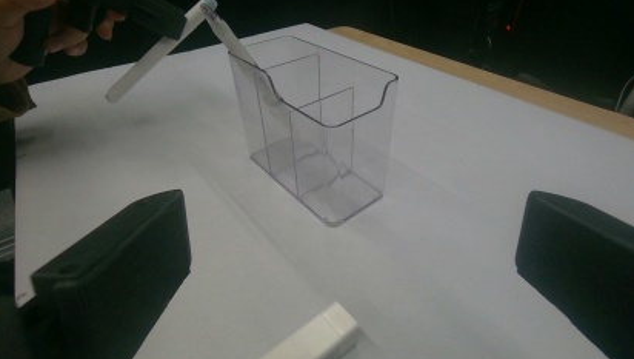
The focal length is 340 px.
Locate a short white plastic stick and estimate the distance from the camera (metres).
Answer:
(316,342), 0.163 metres

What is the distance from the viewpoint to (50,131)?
1.226ft

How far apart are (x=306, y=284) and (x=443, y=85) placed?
34.4 centimetres

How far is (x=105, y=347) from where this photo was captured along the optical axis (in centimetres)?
5.7

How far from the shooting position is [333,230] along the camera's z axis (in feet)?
0.815

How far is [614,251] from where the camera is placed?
0.205ft

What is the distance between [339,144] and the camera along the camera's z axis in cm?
20.8

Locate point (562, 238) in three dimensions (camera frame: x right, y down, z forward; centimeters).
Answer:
(5.3, 1.3, 7.2)

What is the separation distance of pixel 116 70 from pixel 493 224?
0.555 m

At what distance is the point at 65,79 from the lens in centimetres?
48.8

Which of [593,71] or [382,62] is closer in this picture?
[382,62]

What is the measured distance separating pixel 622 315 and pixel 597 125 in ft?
1.378

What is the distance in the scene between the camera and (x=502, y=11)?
174.9 centimetres

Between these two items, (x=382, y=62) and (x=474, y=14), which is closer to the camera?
(x=382, y=62)

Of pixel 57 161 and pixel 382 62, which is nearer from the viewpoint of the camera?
pixel 57 161

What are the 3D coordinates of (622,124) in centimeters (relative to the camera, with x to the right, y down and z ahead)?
(35.1, -6.4, 38.3)

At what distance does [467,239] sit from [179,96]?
0.380 meters

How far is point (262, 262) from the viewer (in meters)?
0.228
